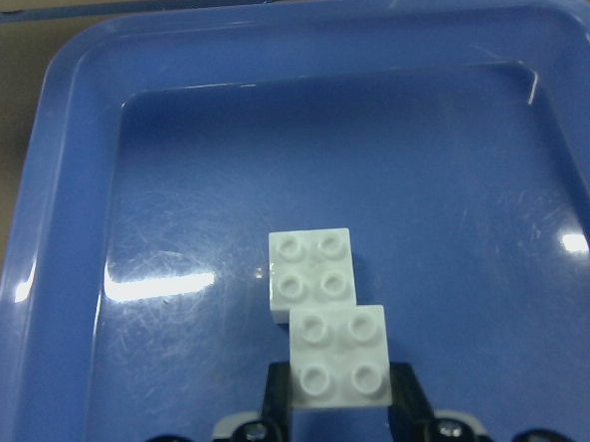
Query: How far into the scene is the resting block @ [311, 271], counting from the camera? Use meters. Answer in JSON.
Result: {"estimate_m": 0.175}
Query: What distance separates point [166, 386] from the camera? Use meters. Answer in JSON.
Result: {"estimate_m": 0.178}
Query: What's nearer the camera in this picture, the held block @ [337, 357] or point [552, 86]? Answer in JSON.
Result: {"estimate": "held block @ [337, 357]"}
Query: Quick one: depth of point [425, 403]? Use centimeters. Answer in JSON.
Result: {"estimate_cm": 12.2}
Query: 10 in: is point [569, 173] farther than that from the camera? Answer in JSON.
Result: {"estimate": false}
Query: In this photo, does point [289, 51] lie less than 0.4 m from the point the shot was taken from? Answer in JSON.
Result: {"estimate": true}
